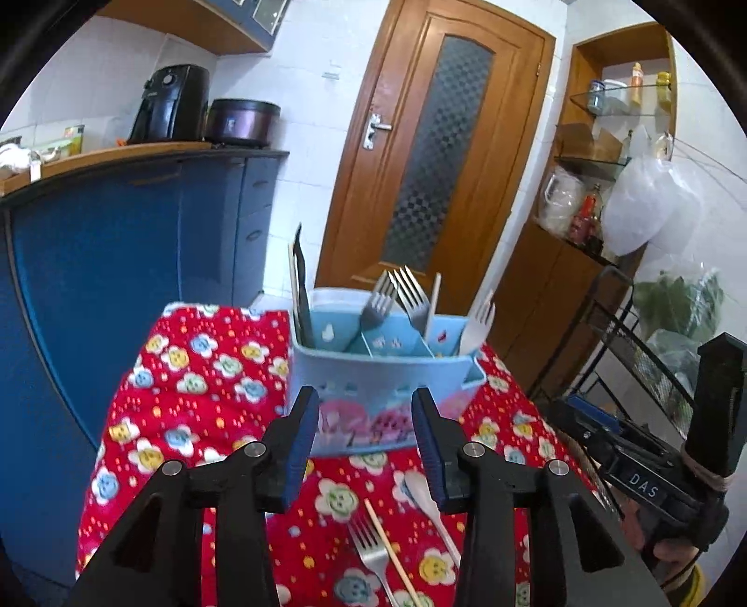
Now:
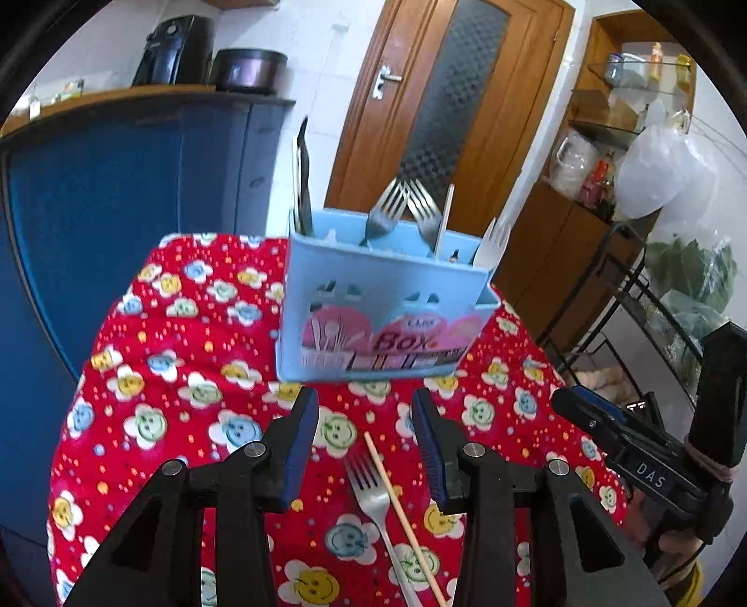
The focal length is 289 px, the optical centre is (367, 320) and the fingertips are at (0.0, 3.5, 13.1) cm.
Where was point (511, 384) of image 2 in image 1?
[500, 444]
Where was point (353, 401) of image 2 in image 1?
[353, 473]
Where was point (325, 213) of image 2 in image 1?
[321, 302]
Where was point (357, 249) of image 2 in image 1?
[353, 356]
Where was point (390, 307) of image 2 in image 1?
[384, 397]
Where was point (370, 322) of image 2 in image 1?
[367, 410]
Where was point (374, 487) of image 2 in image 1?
[375, 545]
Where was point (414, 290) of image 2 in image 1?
[405, 383]
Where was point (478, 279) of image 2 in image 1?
[463, 365]
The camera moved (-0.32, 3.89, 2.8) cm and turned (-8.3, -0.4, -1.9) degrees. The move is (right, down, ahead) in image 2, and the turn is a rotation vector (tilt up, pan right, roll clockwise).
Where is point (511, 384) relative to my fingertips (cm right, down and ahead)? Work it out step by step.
In image 1: (500, 444)
Lens distortion: too large to triangulate
Depth ≈ 29.7 cm
Right of the camera ≈ 16.6 cm
Down from the camera ≈ 7.5 cm
Offset = (right, down, depth) − fingertips = (16.6, 7.5, 29.7) − (0.0, 3.5, 13.1) = (16.6, 4.0, 16.6) cm
Is that point where the fingertips would close? no
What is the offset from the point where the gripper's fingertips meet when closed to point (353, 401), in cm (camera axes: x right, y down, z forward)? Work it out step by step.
In image 1: (353, 473)
Lens distortion: too large to triangulate
Depth ≈ 23.3 cm
Right of the camera ≈ -1.2 cm
Down from the camera ≈ 6.7 cm
Offset = (right, down, depth) − fingertips = (-1.2, 6.7, 23.3) − (0.0, 3.5, 13.1) = (-1.2, 3.2, 10.2) cm
Is that point where the fingertips would close? no
